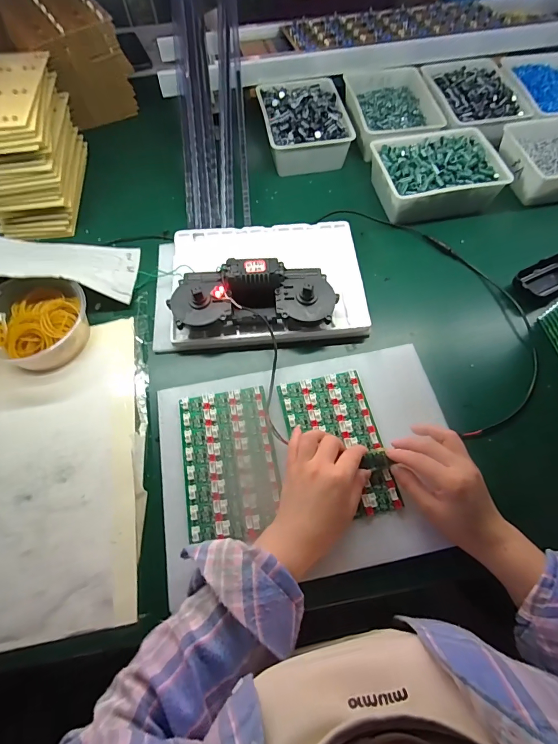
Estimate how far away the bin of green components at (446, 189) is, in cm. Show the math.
Edges: (374, 190), (509, 169)
True size ≈ 23.3 cm
Apparent size = sqrt((509 - 374)^2 + (190 - 169)^2) = 137 px
Focal length ≈ 370 px
Distance = focal length * true size / apparent size = 370 * 23.3 / 137 = 62.9 cm
